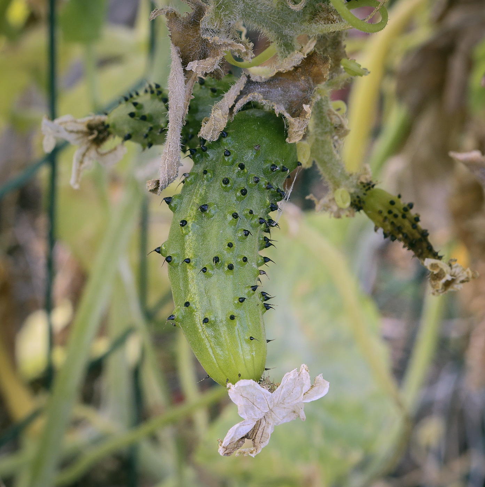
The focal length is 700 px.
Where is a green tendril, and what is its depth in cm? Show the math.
Pixel: (254, 60)
Endpoints: (228, 63), (276, 52)
Span in pixels = sqrt((276 - 228)^2 + (63 - 52)^2) = 49 px
Actual span: about 1.4 cm
Depth = focal length * actual span / span in pixels = 700 * 1.4 / 49 = 20.0 cm
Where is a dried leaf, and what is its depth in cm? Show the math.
Pixel: (174, 122)
Endpoints: (159, 193), (177, 48)
Span in pixels = sqrt((177 - 159)^2 + (193 - 48)^2) = 146 px
Actual span: about 3.8 cm
Depth = focal length * actual span / span in pixels = 700 * 3.8 / 146 = 18.2 cm
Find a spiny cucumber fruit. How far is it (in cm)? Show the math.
Pixel: (227, 243)
Endpoints: (211, 376), (244, 111)
Span in pixels = sqrt((244 - 211)^2 + (376 - 111)^2) = 267 px
Actual span: about 7.1 cm
Depth = focal length * actual span / span in pixels = 700 * 7.1 / 267 = 18.6 cm
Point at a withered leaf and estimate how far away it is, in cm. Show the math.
Pixel: (289, 92)
Endpoints: (234, 113), (329, 67)
Span in pixels = sqrt((329 - 234)^2 + (113 - 67)^2) = 106 px
Actual span: about 2.8 cm
Depth = focal length * actual span / span in pixels = 700 * 2.8 / 106 = 18.5 cm
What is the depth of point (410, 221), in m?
0.21
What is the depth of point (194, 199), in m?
0.19
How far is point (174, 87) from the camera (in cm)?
18.0
